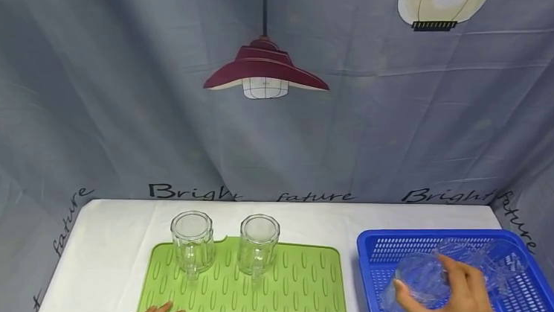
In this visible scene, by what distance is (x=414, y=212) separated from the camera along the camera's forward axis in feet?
2.88

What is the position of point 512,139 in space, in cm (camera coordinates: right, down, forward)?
(47.4, -3.6, 70.4)

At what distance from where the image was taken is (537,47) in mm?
553

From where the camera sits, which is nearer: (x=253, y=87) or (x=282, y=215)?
(x=253, y=87)

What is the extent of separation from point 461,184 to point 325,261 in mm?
383

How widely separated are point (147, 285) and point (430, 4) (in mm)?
711

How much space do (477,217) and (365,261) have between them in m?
0.40

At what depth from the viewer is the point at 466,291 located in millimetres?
418

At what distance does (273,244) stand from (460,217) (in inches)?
19.82

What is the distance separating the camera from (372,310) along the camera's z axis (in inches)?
22.43

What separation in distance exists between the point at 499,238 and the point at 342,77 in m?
0.48

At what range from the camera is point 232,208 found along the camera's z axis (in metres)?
0.85

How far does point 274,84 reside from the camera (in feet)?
1.99

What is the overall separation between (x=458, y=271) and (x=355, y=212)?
42.2 cm

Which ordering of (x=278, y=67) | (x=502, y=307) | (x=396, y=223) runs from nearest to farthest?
(x=278, y=67)
(x=502, y=307)
(x=396, y=223)

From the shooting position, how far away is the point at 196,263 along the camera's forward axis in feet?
2.27

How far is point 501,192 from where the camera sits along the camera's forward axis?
86.5cm

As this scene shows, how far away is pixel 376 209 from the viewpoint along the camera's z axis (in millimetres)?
888

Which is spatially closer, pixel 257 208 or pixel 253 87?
pixel 253 87

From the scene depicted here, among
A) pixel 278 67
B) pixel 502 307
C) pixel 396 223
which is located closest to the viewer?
pixel 278 67

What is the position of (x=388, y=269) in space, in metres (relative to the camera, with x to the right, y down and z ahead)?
(0.208, 0.235, 0.628)

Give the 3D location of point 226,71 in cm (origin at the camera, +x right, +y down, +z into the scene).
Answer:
(-7.7, -14.2, 56.9)
